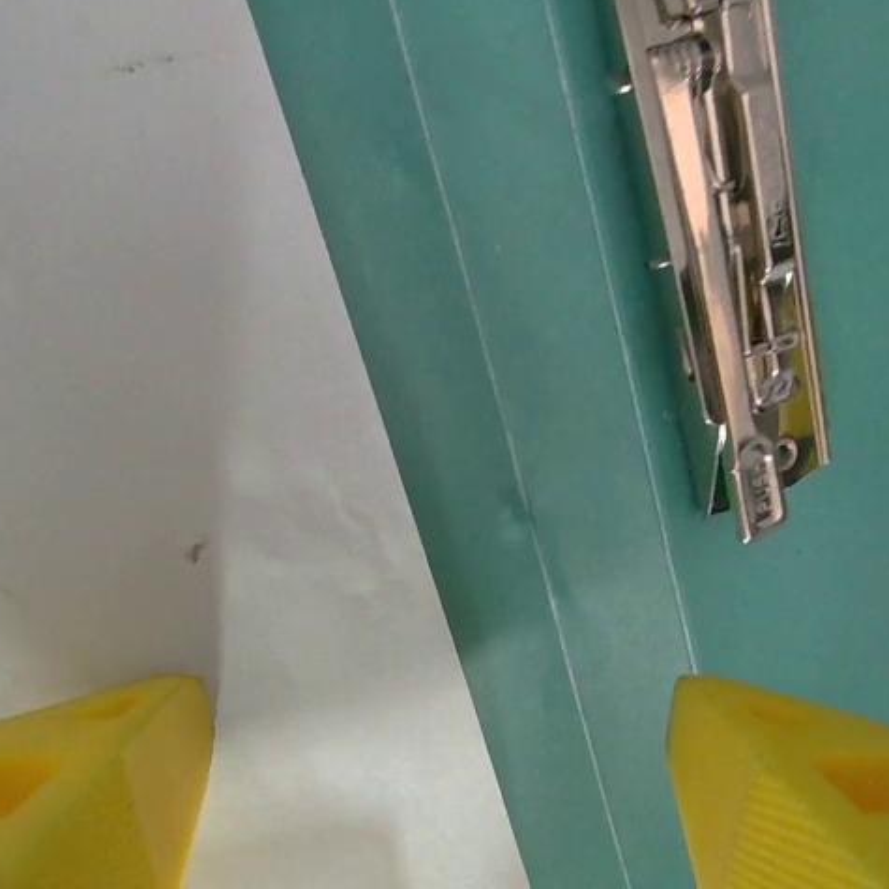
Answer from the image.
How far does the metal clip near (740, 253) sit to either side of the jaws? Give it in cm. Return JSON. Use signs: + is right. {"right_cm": 4.4}
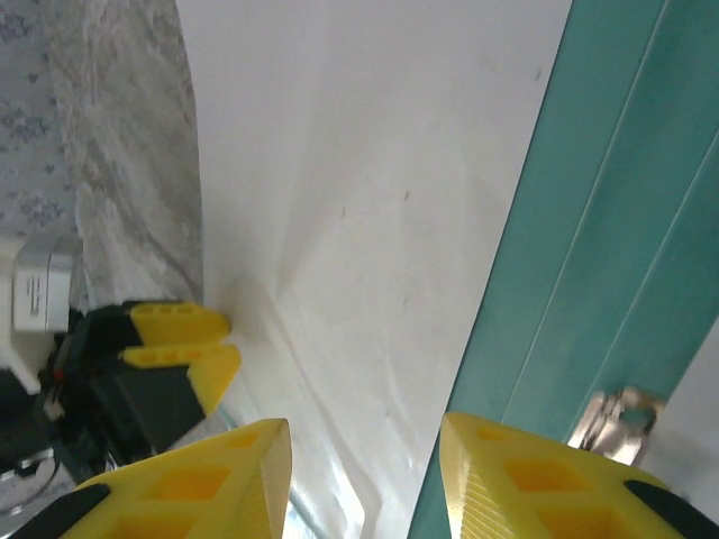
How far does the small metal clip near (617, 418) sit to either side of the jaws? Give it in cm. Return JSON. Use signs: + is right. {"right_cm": 7.3}
